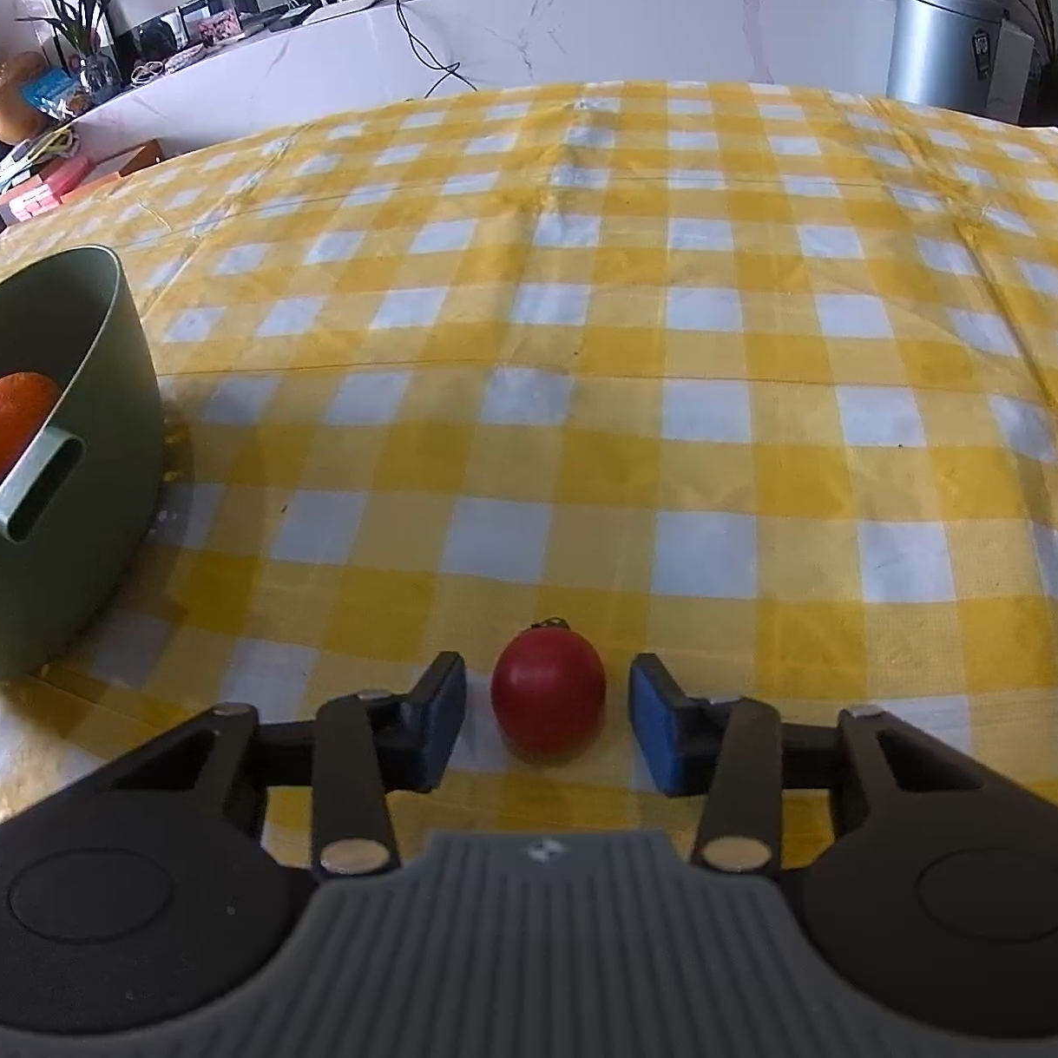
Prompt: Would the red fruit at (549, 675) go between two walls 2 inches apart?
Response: yep

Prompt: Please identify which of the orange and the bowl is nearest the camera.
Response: bowl

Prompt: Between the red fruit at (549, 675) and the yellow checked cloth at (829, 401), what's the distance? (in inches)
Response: 5.5

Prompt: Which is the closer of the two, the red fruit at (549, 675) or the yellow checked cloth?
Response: red fruit

